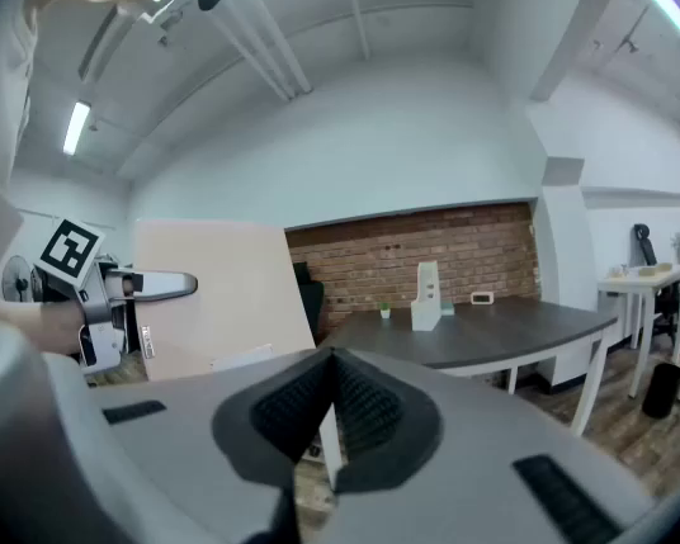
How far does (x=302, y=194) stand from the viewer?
133.4 cm

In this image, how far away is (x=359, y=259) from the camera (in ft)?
4.474

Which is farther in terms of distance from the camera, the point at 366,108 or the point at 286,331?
the point at 366,108

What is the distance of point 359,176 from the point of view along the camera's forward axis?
4.003 feet

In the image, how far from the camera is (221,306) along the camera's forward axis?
0.778 ft

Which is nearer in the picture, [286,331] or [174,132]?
[286,331]

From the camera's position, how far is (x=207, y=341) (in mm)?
211

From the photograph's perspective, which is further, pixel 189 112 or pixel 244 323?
pixel 189 112

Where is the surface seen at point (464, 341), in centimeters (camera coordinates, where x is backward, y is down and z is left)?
(-60.5, 25.7, -44.5)

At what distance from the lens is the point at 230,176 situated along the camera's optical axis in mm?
1545

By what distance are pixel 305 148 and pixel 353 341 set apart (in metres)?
1.430

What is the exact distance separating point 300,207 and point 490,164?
139.4cm

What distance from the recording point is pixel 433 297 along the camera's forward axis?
2.903ft

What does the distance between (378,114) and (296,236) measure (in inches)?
46.30

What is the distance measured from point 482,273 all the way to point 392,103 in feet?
4.748

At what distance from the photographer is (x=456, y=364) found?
50.1cm

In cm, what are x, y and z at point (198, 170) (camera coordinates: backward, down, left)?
(-170.0, -113.2, 163.1)

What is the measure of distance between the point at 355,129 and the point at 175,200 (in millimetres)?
2246

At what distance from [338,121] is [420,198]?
92.4cm

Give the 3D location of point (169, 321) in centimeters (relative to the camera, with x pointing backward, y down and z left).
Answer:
(-18.3, 6.4, 20.4)

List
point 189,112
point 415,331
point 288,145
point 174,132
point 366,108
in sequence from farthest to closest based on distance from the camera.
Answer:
point 174,132 → point 189,112 → point 288,145 → point 366,108 → point 415,331

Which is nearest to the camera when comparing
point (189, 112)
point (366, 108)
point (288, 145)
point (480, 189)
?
point (480, 189)

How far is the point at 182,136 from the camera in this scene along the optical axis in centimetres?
189.9
